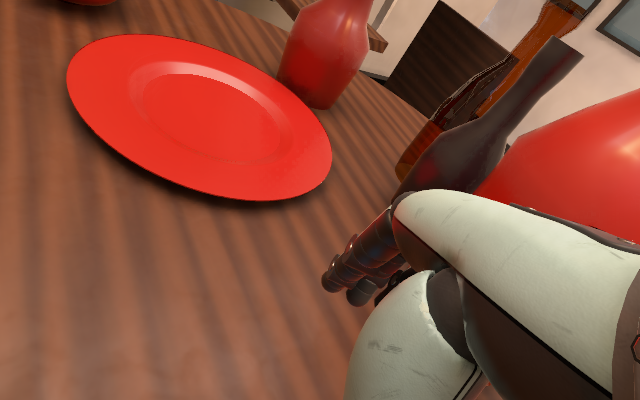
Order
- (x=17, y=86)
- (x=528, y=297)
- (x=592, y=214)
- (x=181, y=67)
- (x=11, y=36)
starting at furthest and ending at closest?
(x=181, y=67) → (x=11, y=36) → (x=17, y=86) → (x=592, y=214) → (x=528, y=297)

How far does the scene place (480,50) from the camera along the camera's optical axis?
1566mm

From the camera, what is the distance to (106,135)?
0.398 m

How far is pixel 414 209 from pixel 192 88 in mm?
522

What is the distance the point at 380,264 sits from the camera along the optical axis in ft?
0.552

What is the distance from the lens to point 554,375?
56 millimetres

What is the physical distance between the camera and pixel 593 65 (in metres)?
3.299

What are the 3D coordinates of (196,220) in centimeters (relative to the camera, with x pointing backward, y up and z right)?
(-39.8, -2.1, -12.9)

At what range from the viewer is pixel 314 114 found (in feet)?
2.151

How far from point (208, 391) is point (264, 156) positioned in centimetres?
31.3

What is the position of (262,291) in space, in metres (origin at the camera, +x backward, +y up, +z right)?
(-0.375, -0.090, -0.057)

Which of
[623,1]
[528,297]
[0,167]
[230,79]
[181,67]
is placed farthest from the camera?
[623,1]

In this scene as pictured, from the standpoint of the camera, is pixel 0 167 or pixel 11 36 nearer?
pixel 0 167

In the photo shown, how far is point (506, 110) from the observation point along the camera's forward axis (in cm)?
47.8

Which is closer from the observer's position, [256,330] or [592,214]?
[592,214]

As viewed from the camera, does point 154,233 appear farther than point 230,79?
No

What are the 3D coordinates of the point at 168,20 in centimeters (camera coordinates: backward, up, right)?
(-69.0, 32.6, -27.5)

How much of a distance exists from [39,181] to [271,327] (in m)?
0.250

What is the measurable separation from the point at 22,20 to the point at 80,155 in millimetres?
261

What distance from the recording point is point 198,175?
42.2 cm

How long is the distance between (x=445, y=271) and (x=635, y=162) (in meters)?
0.262

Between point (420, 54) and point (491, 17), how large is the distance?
280.5cm

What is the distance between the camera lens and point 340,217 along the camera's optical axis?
517mm
